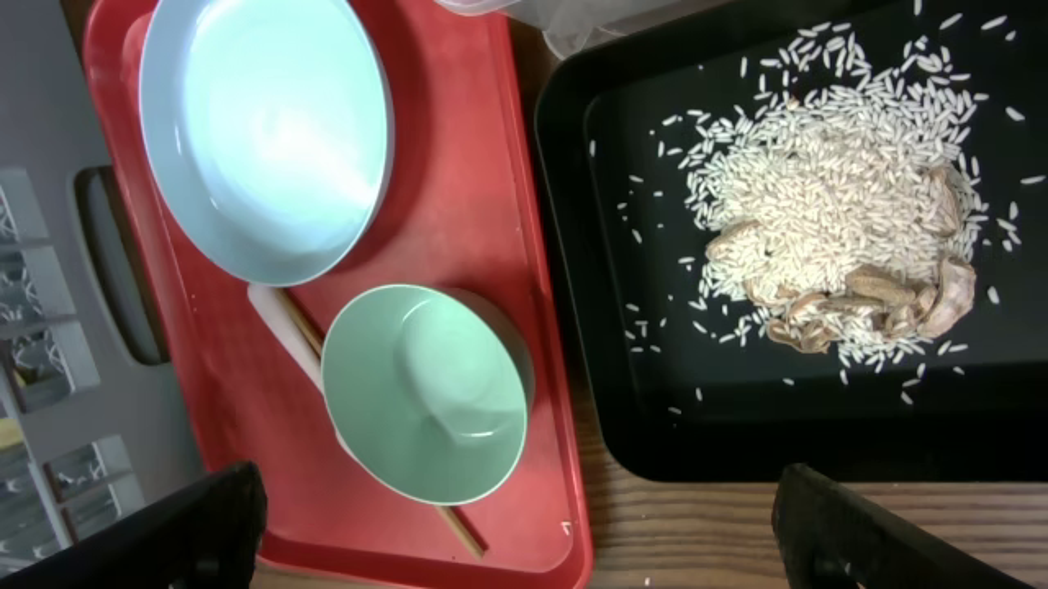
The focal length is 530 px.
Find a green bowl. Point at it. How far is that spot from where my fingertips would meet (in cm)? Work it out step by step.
Where the fingertips would meet: pixel (517, 488), depth ~ 9.5 cm
Green bowl: pixel (428, 375), depth ~ 31.6 cm
Ahead = object depth - fingertip depth = 31.6 - 9.5 = 22.1 cm
Right of the fingertips ~ -5.4 cm
Down from the fingertips ~ 1.4 cm
Distance = sqrt(ahead**2 + right**2 + down**2) = sqrt(22.1**2 + (-5.4)**2 + 1.4**2) = 22.8 cm
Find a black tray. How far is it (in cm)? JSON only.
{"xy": [970, 434], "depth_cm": 21.3}
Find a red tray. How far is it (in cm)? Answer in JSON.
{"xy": [452, 236], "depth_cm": 29.2}
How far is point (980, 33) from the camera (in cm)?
19.0
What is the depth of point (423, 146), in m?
0.286
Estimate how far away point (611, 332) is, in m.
0.261
